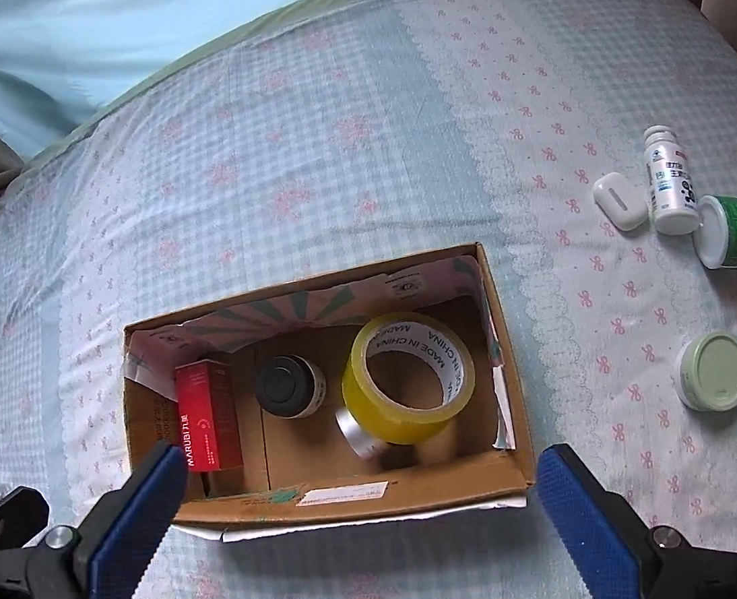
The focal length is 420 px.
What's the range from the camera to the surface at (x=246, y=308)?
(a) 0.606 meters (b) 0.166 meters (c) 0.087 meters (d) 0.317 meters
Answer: (d) 0.317 meters
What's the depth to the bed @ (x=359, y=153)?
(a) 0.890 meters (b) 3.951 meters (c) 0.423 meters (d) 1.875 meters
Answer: (c) 0.423 meters
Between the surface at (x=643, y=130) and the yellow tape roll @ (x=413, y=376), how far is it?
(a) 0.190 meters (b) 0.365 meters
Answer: (b) 0.365 meters
